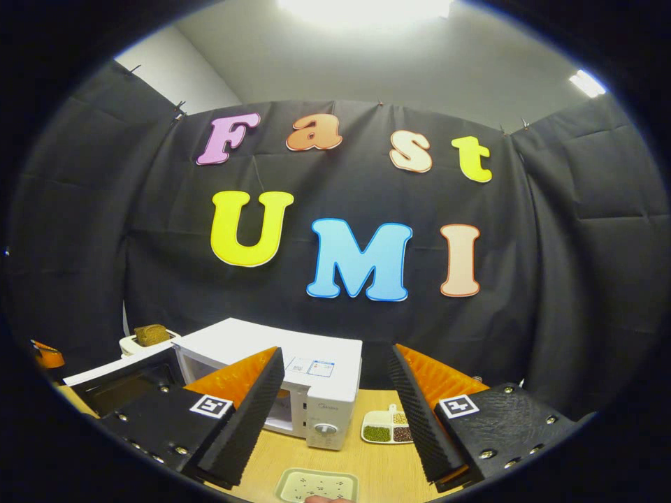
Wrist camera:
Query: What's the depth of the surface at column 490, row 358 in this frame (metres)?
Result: Approximately 0.622 m
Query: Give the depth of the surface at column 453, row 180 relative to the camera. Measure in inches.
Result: Approximately 29.2 in
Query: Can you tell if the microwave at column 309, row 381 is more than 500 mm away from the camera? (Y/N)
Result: N
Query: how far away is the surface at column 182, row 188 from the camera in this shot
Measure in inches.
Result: Approximately 29.8 in
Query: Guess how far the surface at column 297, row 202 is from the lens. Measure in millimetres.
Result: Approximately 743 mm
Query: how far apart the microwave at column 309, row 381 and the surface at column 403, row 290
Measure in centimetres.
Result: Approximately 47.7 cm
